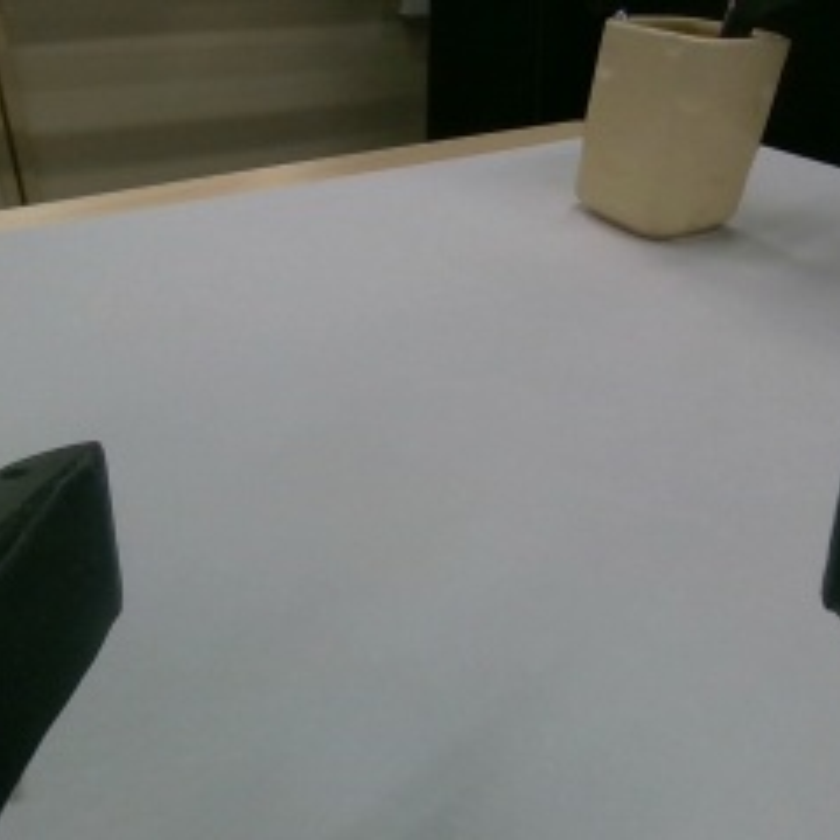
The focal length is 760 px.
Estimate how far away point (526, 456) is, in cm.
26.5
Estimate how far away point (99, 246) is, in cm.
38.8
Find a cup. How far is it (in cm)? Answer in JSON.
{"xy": [687, 78], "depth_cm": 39.3}
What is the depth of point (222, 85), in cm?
152.2
